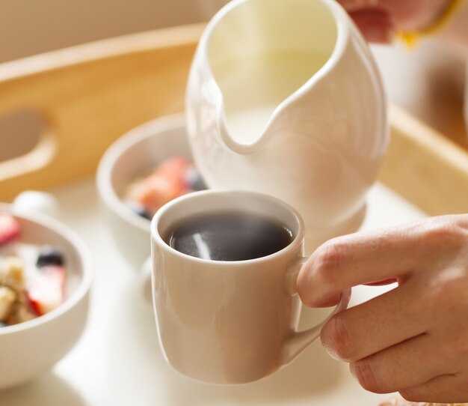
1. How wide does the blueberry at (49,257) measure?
14 mm
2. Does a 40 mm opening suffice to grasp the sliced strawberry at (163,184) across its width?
yes
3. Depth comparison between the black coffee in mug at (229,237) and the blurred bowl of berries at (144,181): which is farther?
the blurred bowl of berries
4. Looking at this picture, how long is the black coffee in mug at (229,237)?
56 mm
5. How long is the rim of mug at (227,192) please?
65 mm
